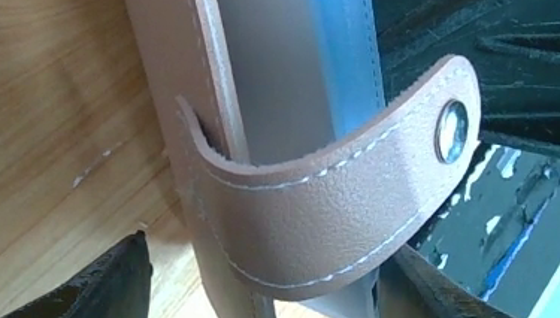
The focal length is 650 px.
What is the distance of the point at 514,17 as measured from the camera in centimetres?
12.0

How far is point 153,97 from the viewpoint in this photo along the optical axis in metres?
0.16

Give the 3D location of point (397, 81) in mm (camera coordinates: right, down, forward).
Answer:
(24, -16, 131)

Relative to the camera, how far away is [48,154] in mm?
148

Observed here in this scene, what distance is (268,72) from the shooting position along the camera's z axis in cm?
11.8

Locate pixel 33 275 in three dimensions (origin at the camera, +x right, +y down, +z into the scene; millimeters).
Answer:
(-58, 28, 151)

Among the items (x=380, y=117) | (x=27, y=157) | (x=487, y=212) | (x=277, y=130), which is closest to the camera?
(x=380, y=117)

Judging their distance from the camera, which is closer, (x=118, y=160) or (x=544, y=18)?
(x=544, y=18)

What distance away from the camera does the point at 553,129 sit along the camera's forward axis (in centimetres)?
13.7

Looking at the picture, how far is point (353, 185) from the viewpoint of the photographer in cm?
8.5

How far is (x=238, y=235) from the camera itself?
90mm

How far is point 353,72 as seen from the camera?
0.385 ft

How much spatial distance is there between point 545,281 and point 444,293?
0.29 m

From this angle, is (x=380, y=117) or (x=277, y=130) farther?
(x=277, y=130)

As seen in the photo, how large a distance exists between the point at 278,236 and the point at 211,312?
113 millimetres

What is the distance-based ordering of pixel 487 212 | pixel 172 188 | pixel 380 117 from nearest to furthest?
pixel 380 117 → pixel 172 188 → pixel 487 212

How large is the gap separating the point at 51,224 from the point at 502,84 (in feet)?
0.35

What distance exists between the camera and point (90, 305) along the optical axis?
0.10 meters

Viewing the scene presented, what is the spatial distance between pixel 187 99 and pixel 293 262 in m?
0.04

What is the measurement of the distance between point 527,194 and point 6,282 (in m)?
0.27

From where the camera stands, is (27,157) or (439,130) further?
(27,157)

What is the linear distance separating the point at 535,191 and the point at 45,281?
0.873 feet

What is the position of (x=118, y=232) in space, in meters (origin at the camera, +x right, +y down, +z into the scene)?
(-0.042, 0.019, 0.165)
